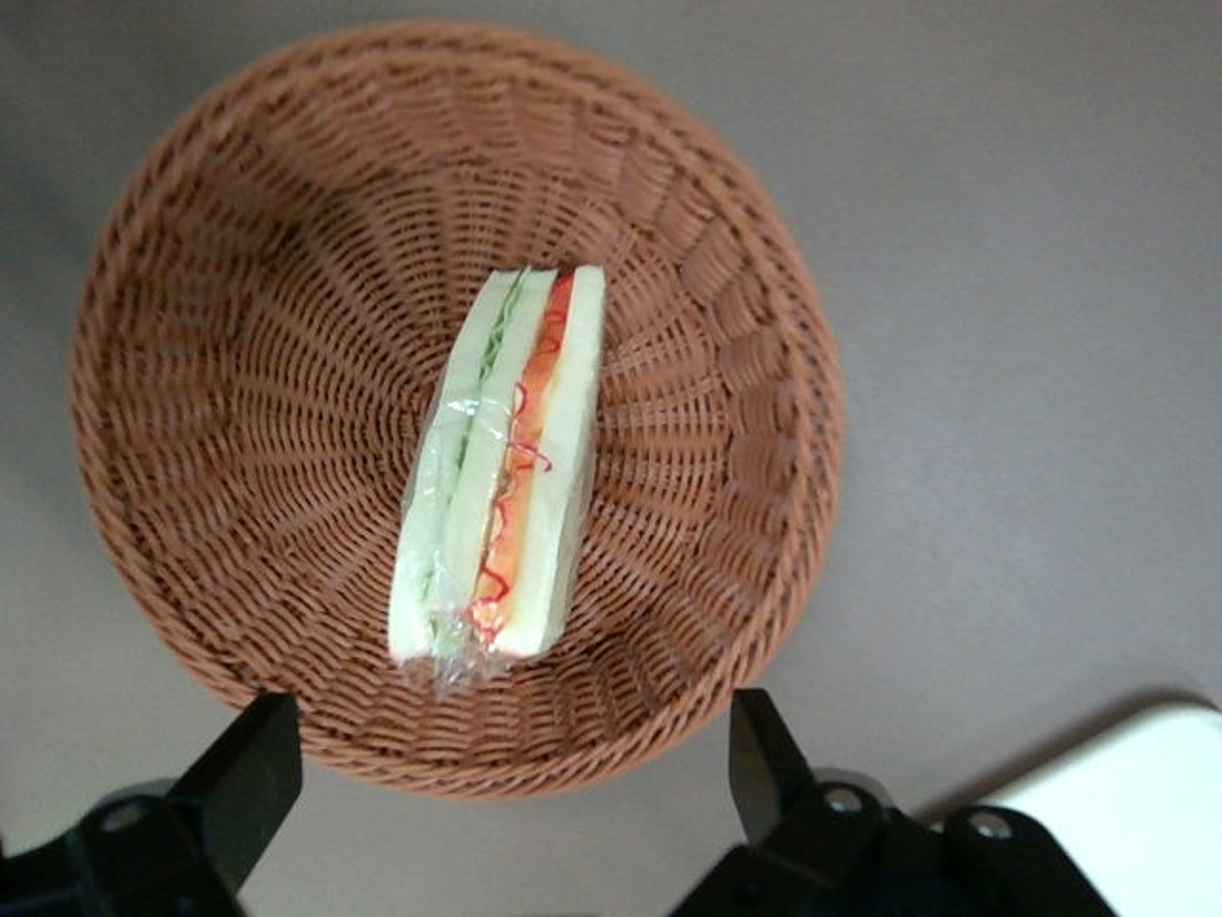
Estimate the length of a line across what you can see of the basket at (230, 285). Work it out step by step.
Real size: about 28.9 cm
Edge pixels: (73, 411), (841, 411)
Size in pixels = 841 - 73 = 768 px
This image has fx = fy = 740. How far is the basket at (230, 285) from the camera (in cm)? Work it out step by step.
Depth = focal length * real size / size in pixels = 740 * 28.9 / 768 = 27.8 cm
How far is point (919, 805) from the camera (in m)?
0.353
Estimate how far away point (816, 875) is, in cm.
8.8
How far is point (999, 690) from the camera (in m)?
0.337
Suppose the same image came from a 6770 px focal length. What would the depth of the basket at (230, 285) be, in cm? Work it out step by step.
Depth = focal length * real size / size in pixels = 6770 * 28.9 / 768 = 254.8 cm
